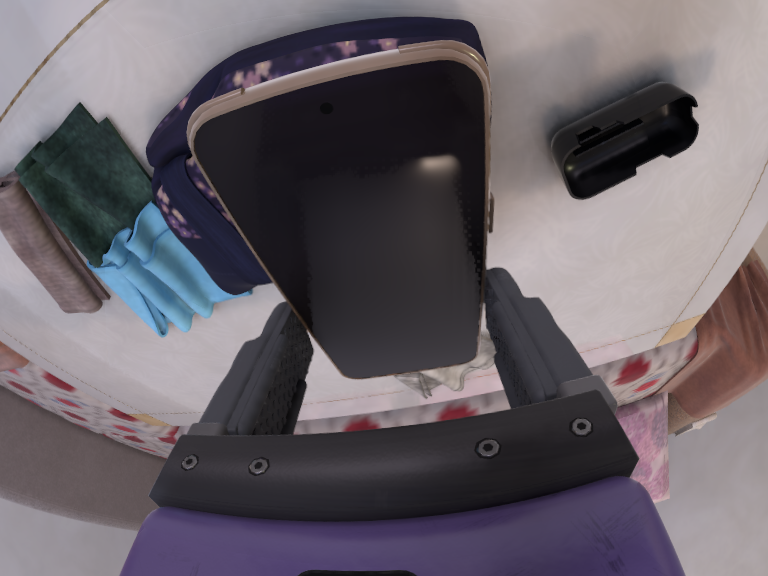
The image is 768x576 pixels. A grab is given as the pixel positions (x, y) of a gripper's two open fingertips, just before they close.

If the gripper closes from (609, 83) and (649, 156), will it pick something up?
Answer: Yes

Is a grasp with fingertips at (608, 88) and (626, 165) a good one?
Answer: Yes

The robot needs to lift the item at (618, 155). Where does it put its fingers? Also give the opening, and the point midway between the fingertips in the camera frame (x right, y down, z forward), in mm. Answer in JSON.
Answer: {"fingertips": [[652, 116], [699, 88]], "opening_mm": 52, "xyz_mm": [209, -133, 168]}

